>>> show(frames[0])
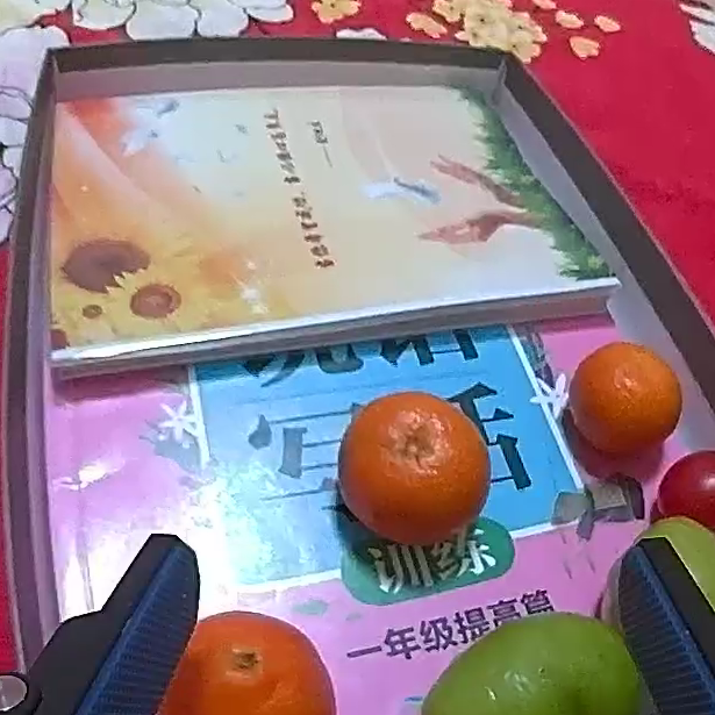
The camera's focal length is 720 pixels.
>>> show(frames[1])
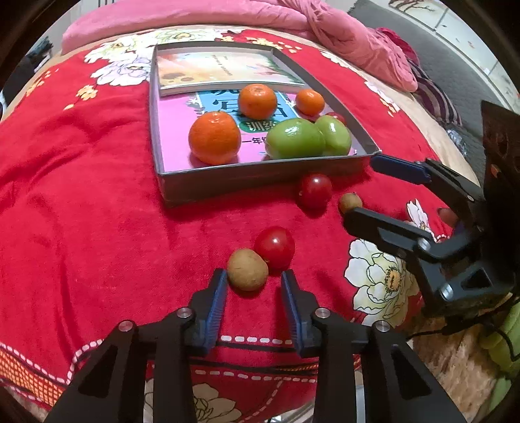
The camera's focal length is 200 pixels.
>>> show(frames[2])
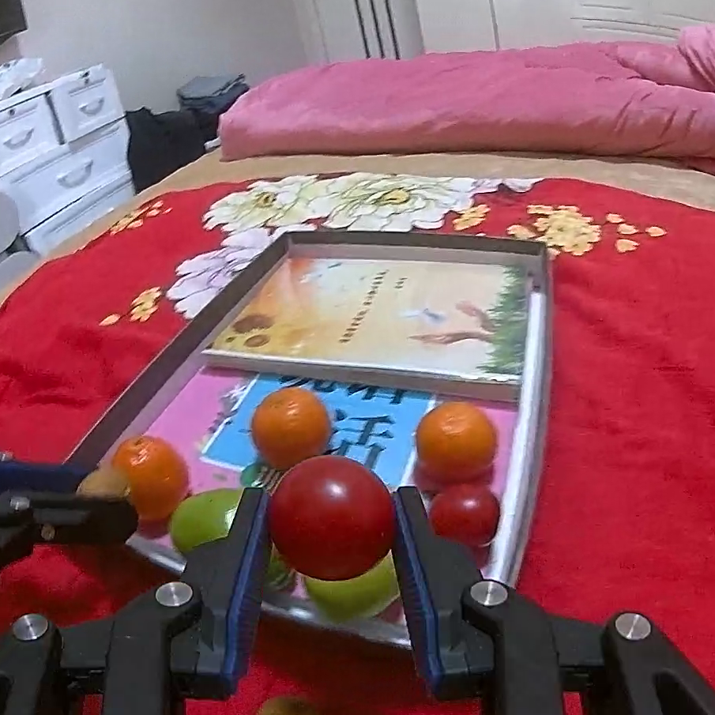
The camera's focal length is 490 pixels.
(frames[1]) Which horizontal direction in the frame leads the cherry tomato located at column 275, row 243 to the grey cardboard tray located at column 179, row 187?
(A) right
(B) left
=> B
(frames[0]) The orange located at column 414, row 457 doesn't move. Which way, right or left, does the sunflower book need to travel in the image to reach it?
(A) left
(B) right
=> B
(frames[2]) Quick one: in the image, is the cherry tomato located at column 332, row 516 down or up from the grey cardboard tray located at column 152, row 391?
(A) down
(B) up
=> A
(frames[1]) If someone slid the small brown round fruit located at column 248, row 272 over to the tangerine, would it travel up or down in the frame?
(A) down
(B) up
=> B
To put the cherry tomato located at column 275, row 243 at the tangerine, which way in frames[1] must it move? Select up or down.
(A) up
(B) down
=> A
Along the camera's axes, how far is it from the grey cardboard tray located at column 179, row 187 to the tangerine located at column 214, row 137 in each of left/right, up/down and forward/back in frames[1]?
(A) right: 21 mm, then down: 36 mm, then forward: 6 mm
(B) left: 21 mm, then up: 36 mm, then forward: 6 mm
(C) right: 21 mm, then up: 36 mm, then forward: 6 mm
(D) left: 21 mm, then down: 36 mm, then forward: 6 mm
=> C
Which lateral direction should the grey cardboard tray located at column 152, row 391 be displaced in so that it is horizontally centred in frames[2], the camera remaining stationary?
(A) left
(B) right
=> B
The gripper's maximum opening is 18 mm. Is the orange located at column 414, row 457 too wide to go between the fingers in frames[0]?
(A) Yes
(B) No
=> A
